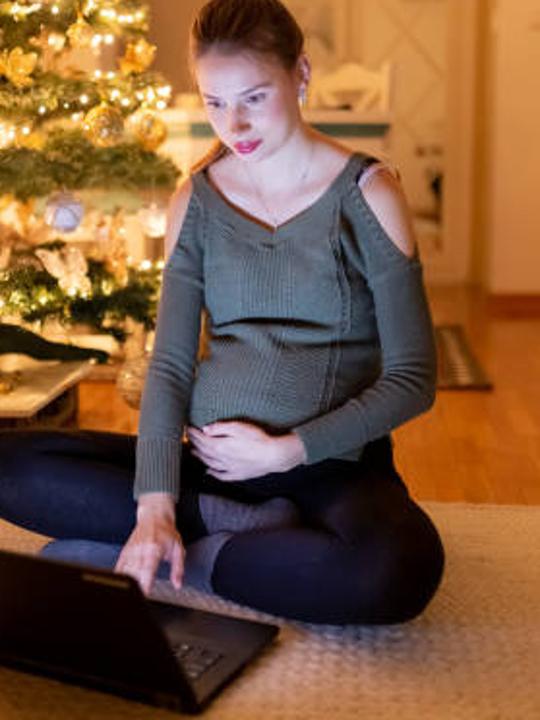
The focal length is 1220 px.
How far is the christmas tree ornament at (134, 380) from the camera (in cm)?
284.6
